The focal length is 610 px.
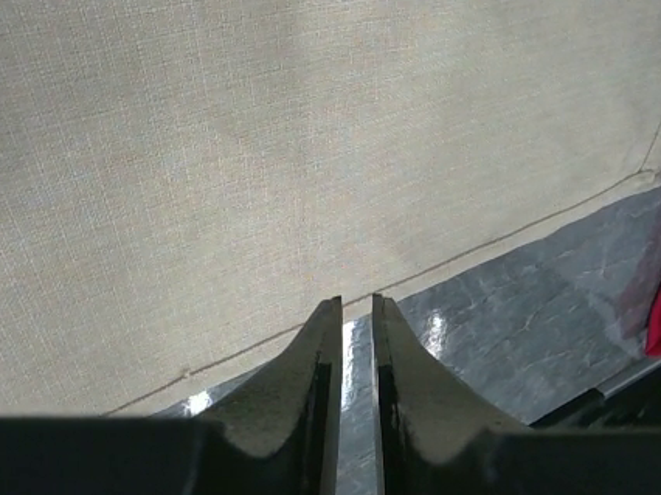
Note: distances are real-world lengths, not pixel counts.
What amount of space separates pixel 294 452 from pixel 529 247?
28.3cm

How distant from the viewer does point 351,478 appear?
0.36 metres

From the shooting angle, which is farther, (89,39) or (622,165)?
(622,165)

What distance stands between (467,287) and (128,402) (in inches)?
6.90

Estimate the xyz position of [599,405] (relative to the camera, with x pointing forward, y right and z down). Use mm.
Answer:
(509, 230, 135)

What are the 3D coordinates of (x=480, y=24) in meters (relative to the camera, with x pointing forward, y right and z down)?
(0.230, 0.058, -0.087)

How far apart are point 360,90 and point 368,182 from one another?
0.04 m

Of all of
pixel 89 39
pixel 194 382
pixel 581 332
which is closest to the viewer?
pixel 89 39

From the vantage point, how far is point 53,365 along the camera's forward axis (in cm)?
21.0

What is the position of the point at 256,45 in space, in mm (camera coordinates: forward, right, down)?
(188, -23, -62)

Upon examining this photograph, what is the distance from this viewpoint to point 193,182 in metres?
0.20

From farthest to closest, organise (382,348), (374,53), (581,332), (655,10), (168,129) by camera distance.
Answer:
(581,332) > (655,10) > (374,53) > (168,129) > (382,348)

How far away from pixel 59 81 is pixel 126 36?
2.1 centimetres

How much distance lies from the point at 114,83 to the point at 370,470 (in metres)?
0.28

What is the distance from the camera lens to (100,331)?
21.2 centimetres

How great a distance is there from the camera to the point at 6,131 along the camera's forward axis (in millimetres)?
164

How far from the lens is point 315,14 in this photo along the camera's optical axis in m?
0.19

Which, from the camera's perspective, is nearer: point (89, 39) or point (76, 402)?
point (89, 39)

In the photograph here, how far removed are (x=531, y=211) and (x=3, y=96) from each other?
24.6 centimetres

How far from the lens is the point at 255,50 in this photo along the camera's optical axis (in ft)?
0.62

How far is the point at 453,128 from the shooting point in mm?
252

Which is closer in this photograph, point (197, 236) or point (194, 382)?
point (197, 236)

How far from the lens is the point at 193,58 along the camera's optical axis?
17.9 centimetres
